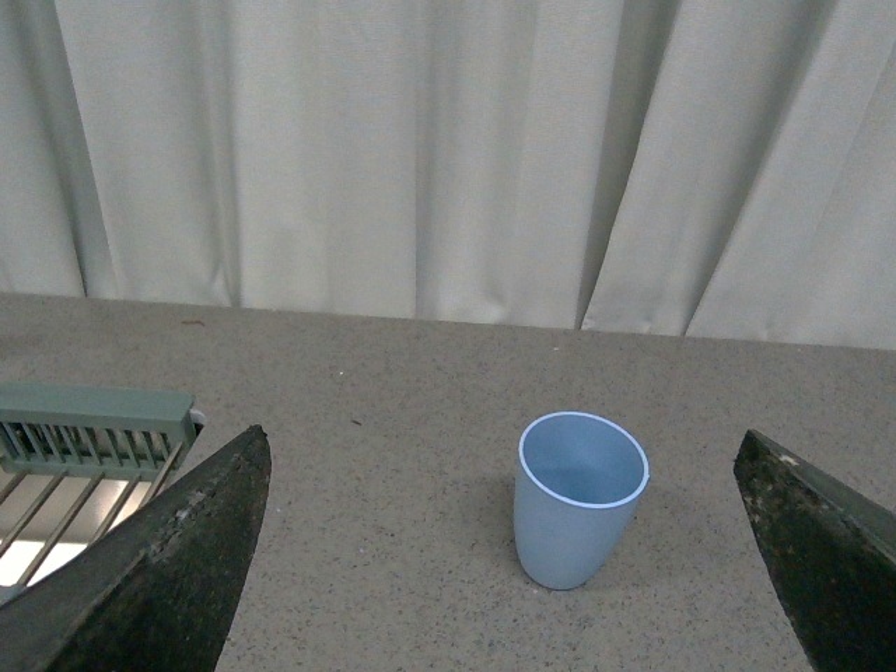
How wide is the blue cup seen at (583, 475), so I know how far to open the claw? 0.071 m
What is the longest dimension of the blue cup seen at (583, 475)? 0.116 m
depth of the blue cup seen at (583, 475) 0.390 m
